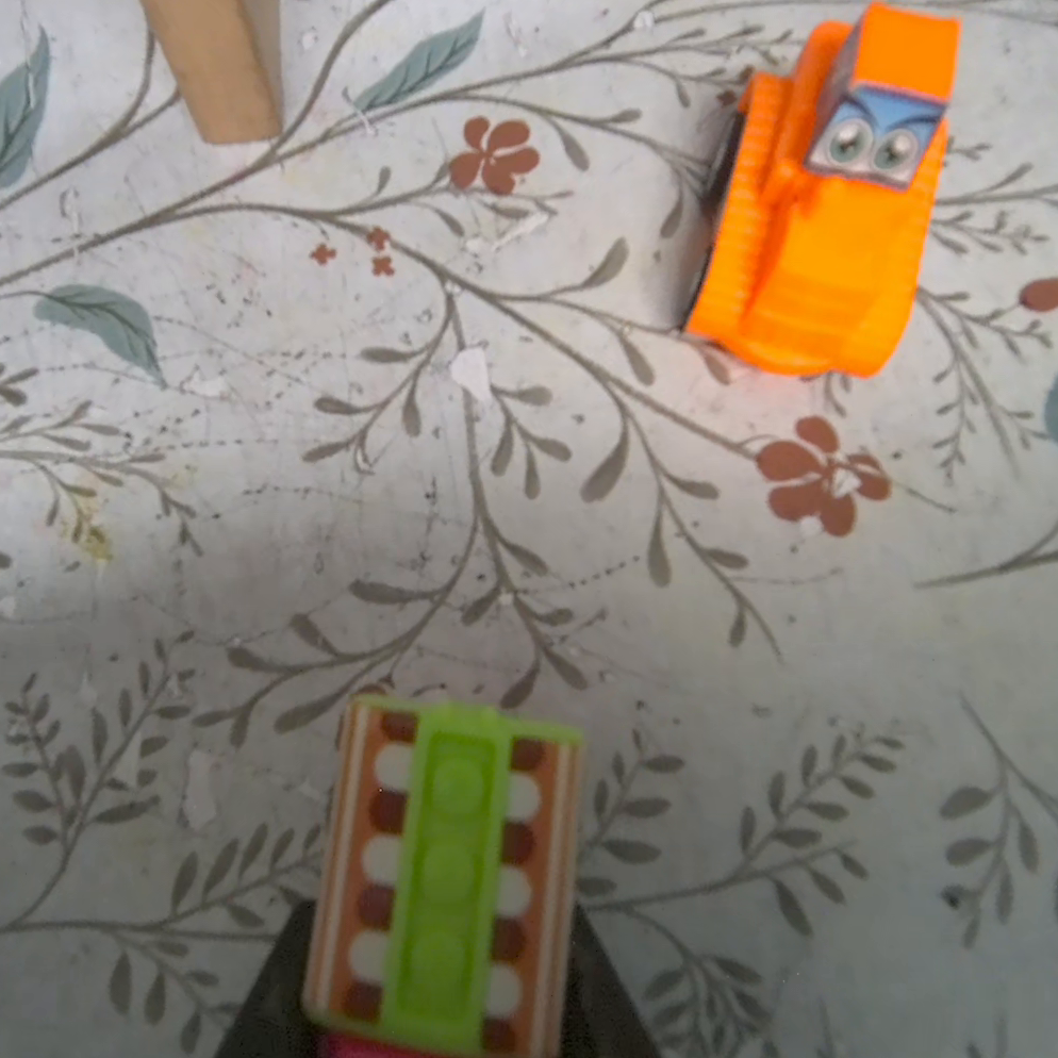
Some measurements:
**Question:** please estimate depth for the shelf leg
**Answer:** ~10.6 cm

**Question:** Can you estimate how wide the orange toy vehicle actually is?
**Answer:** ~2.9 cm

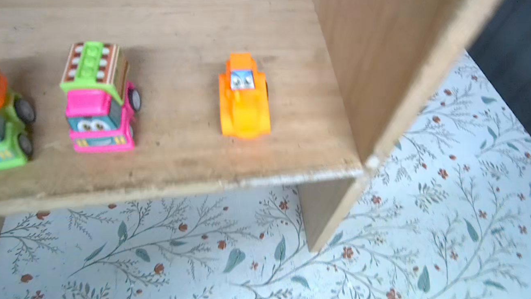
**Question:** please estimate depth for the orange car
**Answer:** ~15.6 cm

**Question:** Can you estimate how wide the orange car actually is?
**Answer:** ~2.9 cm

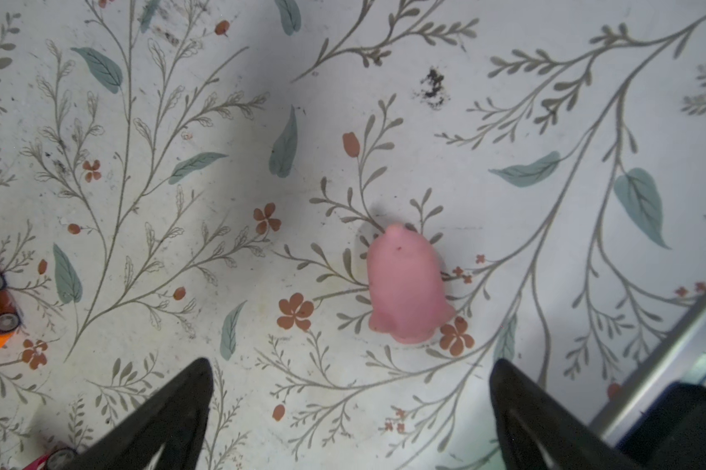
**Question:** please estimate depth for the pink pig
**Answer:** ~10.7 cm

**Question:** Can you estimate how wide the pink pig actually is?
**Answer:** ~2.9 cm

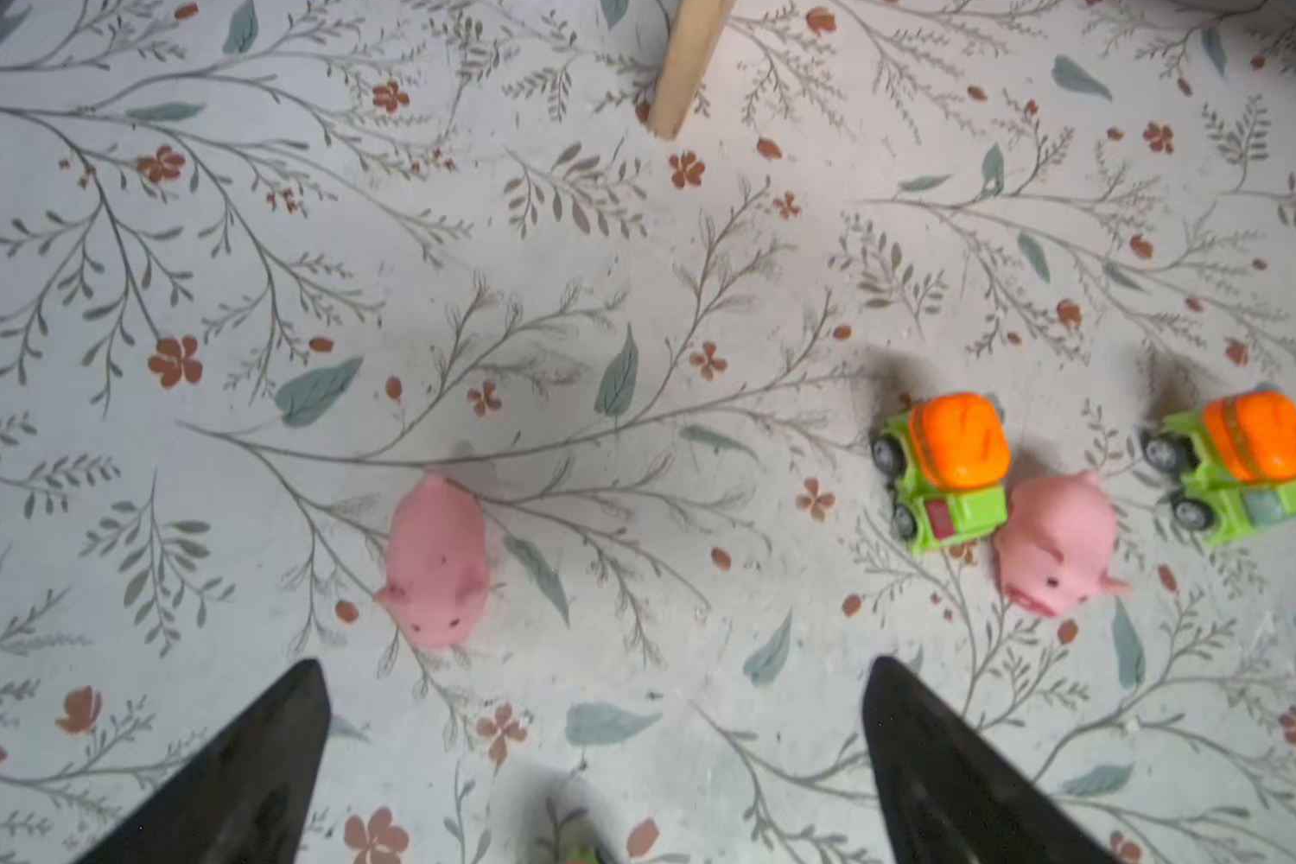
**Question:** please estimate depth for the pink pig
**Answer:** ~17.6 cm

